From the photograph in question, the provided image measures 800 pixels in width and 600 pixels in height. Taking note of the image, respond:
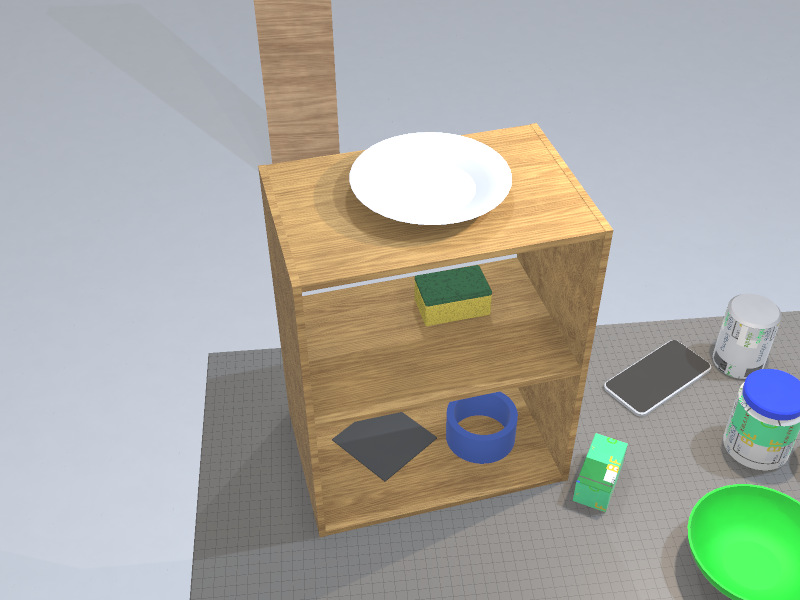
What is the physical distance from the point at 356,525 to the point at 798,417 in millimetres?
580

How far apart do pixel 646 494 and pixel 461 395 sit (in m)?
0.33

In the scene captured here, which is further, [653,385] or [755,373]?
[653,385]

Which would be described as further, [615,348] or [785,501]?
[615,348]

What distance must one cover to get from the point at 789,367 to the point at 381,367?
671 mm

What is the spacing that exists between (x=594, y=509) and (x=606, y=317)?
1.64 meters

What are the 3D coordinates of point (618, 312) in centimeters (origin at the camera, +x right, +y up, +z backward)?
(65.2, -3.7, -282.5)

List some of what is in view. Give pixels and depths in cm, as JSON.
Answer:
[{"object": "phone", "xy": [657, 377], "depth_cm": 138.7}, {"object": "box", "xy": [600, 472], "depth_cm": 121.8}]

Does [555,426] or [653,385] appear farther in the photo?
[653,385]

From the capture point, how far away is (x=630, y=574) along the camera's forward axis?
1.15 metres

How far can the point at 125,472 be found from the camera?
94.20 inches

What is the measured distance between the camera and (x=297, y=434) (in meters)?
1.26

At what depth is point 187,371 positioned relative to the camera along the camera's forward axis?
8.708 feet

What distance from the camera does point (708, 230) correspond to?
3119 millimetres

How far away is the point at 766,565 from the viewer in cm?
115.8

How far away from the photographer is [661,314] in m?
2.82

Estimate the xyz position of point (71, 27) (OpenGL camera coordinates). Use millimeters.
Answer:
(-1475, 1224, -4249)

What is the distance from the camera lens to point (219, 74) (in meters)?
3.92
